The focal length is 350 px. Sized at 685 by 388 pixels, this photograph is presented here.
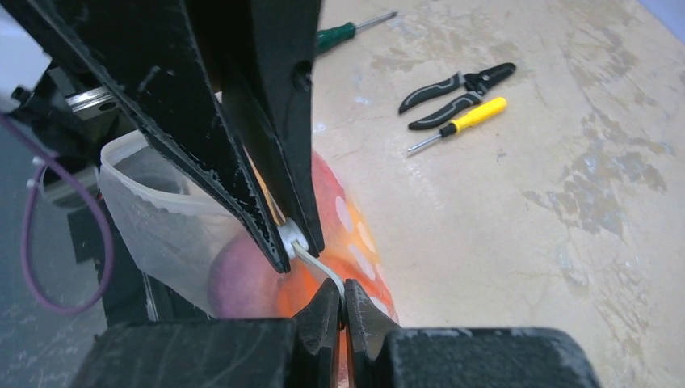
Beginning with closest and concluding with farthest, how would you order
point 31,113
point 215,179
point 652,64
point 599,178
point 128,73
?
point 128,73
point 215,179
point 31,113
point 599,178
point 652,64

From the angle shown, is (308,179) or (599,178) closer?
(308,179)

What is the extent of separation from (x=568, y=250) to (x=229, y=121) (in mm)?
417

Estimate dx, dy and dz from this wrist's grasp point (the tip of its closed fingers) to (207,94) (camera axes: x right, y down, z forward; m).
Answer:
(-0.032, -0.061, -0.061)

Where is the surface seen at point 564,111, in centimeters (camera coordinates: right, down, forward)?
(28.4, -11.5, 45.8)

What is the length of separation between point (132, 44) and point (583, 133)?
0.514 metres

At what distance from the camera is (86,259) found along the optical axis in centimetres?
39.4

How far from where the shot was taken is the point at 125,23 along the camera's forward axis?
64mm

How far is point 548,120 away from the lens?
17.86 inches

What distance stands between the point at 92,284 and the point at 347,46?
439 millimetres

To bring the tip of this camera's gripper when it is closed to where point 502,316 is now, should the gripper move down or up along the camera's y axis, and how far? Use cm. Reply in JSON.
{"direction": "down", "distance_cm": 8.9}

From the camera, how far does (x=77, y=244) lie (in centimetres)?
40.0

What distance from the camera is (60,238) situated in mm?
404

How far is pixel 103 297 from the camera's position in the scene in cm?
37.9

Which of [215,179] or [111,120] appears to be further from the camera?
[111,120]

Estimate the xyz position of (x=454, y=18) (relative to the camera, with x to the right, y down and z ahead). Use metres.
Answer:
(0.157, -0.267, 0.518)

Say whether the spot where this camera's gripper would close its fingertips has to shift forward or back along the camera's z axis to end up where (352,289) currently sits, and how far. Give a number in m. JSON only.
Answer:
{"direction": "back", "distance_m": 0.027}

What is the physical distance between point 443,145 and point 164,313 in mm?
377

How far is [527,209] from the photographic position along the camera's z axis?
1.349 feet

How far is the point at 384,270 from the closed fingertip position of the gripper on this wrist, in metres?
0.252

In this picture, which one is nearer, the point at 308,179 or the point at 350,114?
the point at 308,179

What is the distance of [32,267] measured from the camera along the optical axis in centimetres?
39.3

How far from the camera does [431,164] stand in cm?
43.4

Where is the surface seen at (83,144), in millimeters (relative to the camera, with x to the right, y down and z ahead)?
(-261, -53, 342)

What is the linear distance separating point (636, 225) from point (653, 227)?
20mm

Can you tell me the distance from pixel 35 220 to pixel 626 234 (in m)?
0.694

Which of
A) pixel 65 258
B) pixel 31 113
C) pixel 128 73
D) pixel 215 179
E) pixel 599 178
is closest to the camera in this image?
pixel 128 73
